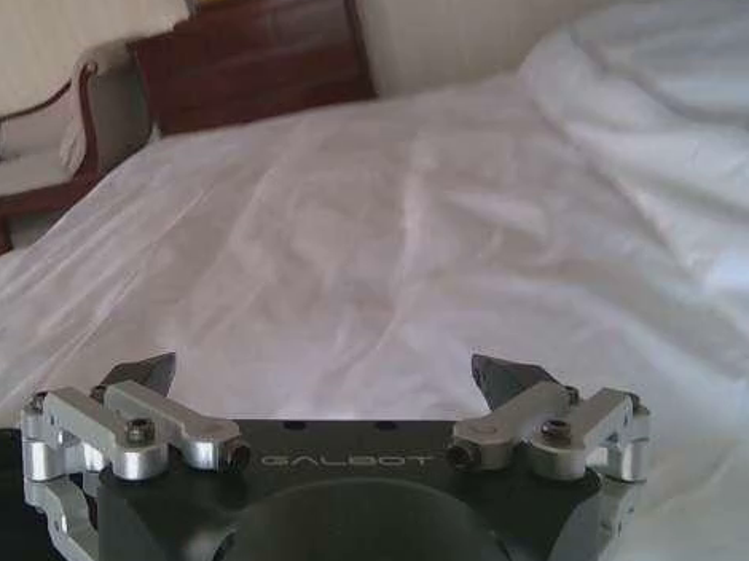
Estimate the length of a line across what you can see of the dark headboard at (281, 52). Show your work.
True span: about 109.4 cm
Edge pixels: (144, 79), (363, 36)
Span in pixels = sqrt((363 - 144)^2 + (79 - 36)^2) = 223 px
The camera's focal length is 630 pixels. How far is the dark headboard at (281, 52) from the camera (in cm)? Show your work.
Distance from the camera = focal length * true span / span in pixels = 630 * 109.4 / 223 = 309.1 cm
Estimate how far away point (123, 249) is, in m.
0.986
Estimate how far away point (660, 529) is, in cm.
36.3
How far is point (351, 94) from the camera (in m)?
2.982
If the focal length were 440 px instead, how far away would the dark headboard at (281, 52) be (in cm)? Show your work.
Distance from the camera = focal length * true span / span in pixels = 440 * 109.4 / 223 = 215.9 cm
